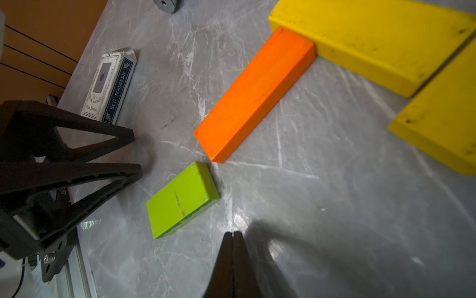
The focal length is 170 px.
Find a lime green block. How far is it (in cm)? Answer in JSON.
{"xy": [189, 194], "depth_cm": 11.6}
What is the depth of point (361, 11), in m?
0.084
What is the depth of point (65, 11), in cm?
38.9
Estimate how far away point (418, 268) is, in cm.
6.7
